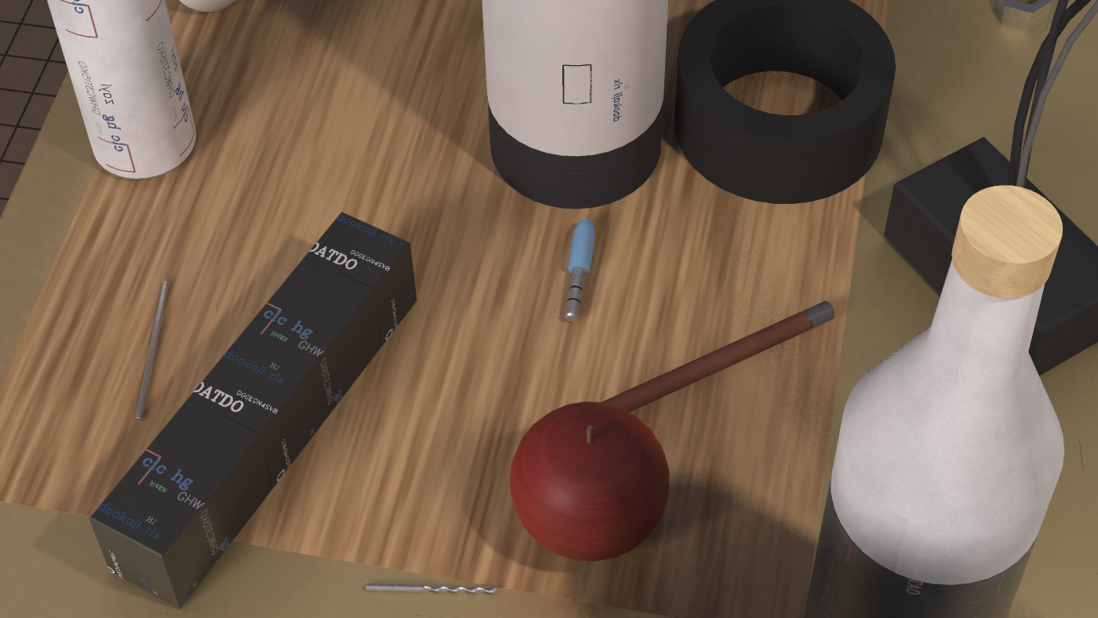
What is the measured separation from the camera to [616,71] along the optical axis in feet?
2.953

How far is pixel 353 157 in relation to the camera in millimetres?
995

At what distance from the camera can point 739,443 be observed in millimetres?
888

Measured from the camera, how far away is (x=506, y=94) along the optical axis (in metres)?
0.928

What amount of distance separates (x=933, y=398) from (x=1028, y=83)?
0.947 ft

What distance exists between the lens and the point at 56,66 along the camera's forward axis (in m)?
2.002

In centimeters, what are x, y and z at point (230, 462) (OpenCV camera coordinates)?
(-13.6, 6.6, 83.0)

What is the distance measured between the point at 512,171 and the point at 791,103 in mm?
156

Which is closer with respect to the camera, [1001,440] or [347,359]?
[1001,440]

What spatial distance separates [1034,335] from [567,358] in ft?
0.705

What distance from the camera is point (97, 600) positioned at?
0.844 metres

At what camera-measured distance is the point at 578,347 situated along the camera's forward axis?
0.921m

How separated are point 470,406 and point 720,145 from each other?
0.183 meters

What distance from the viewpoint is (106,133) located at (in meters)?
0.958

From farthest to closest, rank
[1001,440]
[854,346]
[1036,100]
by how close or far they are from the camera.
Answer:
[854,346], [1036,100], [1001,440]

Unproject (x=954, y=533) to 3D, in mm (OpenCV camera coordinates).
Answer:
(135, 75, 646)

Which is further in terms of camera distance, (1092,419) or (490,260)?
(490,260)

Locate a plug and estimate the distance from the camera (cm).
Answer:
(579, 265), 94.0 cm
